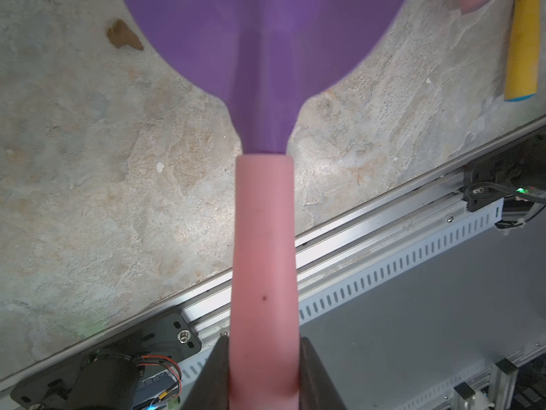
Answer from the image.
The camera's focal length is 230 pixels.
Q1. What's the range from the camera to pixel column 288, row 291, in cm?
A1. Approximately 6.9cm

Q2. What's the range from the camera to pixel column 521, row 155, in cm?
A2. Approximately 32.4cm

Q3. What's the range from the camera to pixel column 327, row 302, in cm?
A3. Approximately 32.9cm

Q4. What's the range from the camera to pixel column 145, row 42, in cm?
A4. Approximately 18.5cm

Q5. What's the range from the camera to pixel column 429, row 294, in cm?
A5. Approximately 38.5cm

